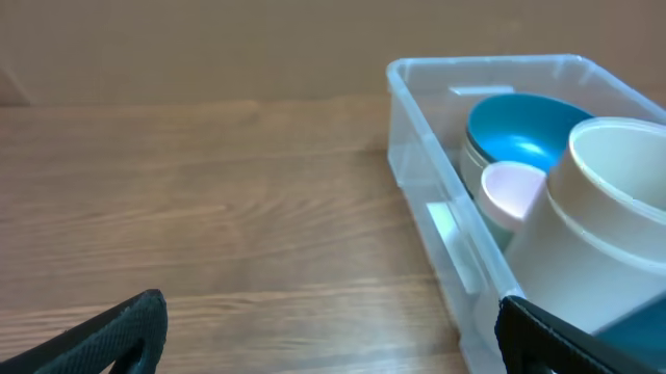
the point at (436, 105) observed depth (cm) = 46
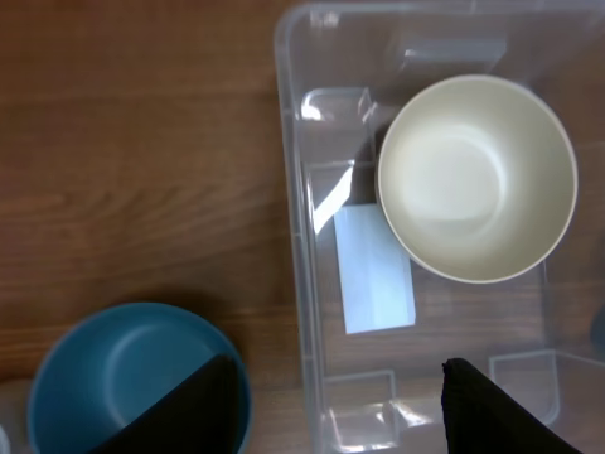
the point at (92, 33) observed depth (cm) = 41
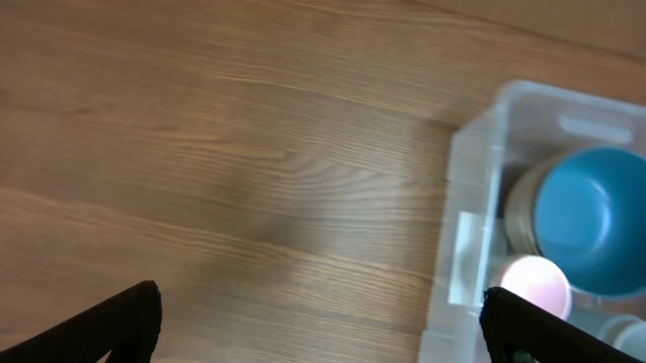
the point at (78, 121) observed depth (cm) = 42
